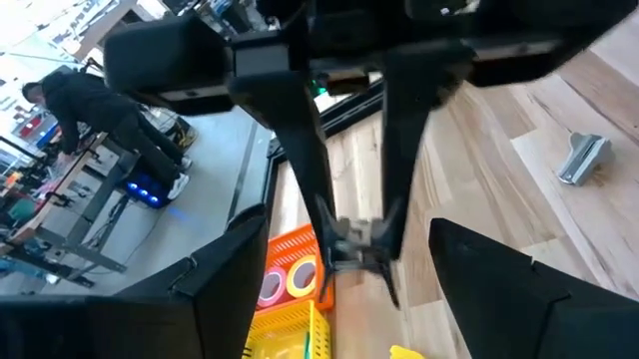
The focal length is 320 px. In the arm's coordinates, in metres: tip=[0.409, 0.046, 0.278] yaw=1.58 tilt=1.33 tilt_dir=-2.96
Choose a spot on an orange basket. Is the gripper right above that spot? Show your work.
Orange basket: pixel (292, 245)
Spot straight below the gripper: (381, 270)
Offset right in the image ≈ -0.211 m
Offset up in the image ≈ 0.253 m
Image right, in the arm's axes = (cos(yaw), sin(yaw)) = (cos(1.58), sin(1.58)) = (-0.009, 1.000)
Image up, in the arm's axes = (-sin(yaw), cos(yaw)) = (-1.000, -0.009)
Move = offset right * image right + offset up * image up = -0.211 * (-0.009, 1.000) + 0.253 * (-1.000, -0.009) = (-0.251, -0.213) m
Target = tip + move = (0.409, 0.046) + (-0.251, -0.213) = (0.158, -0.167) m
Distance to move = sqrt((-0.251)^2 + (-0.213)^2) = 0.329 m
Lined up (within 0.02 m)? 0.329 >= 0.02, so no
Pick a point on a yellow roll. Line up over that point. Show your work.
Yellow roll: pixel (301, 278)
Spot straight below the gripper: (381, 270)
Offset right in the image ≈ -0.204 m
Offset up in the image ≈ 0.203 m (measured parallel to the ground, though from here the point appears below the landing spot)
Image right, in the arm's axes = (cos(yaw), sin(yaw)) = (cos(1.58), sin(1.58)) = (-0.009, 1.000)
Image up, in the arm's axes = (-sin(yaw), cos(yaw)) = (-1.000, -0.009)
Move = offset right * image right + offset up * image up = -0.204 * (-0.009, 1.000) + 0.203 * (-1.000, -0.009) = (-0.201, -0.206) m
Target = tip + move = (0.409, 0.046) + (-0.201, -0.206) = (0.208, -0.160) m
Distance to move = sqrt((-0.201)^2 + (-0.206)^2) = 0.288 m
Already lined up (within 0.02 m)? 0.288 >= 0.02, so no
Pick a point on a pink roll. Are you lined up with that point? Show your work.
Pink roll: pixel (274, 283)
Spot straight below the gripper: (381, 270)
Offset right in the image ≈ -0.252 m
Offset up in the image ≈ 0.212 m (measured parallel to the ground, though from here the point appears below the landing spot)
Image right, in the arm's axes = (cos(yaw), sin(yaw)) = (cos(1.58), sin(1.58)) = (-0.009, 1.000)
Image up, in the arm's axes = (-sin(yaw), cos(yaw)) = (-1.000, -0.009)
Move = offset right * image right + offset up * image up = -0.252 * (-0.009, 1.000) + 0.212 * (-1.000, -0.009) = (-0.210, -0.254) m
Target = tip + move = (0.409, 0.046) + (-0.210, -0.254) = (0.199, -0.208) m
Distance to move = sqrt((-0.210)^2 + (-0.254)^2) = 0.330 m
Lined up (within 0.02 m)? 0.330 >= 0.02, so no
